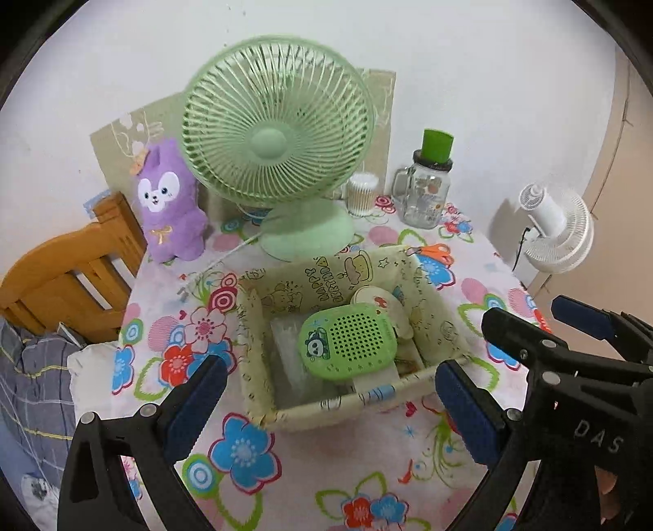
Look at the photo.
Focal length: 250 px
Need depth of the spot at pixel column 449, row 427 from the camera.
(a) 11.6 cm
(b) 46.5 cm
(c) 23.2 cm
(c)

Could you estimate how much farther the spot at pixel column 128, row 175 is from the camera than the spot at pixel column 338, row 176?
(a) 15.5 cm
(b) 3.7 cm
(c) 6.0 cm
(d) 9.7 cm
(c)

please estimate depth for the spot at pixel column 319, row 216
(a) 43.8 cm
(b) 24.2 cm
(a)

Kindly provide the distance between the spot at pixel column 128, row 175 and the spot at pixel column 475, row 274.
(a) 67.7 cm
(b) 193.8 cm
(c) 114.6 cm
(a)

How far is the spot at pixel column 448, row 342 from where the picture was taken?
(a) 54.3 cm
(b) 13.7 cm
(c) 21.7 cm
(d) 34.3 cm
(c)

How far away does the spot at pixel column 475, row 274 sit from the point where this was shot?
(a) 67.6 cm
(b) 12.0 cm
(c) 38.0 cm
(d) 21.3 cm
(c)

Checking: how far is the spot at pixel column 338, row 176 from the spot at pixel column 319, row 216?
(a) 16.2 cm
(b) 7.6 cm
(a)

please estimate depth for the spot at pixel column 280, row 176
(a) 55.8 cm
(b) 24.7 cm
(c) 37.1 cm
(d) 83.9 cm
(b)

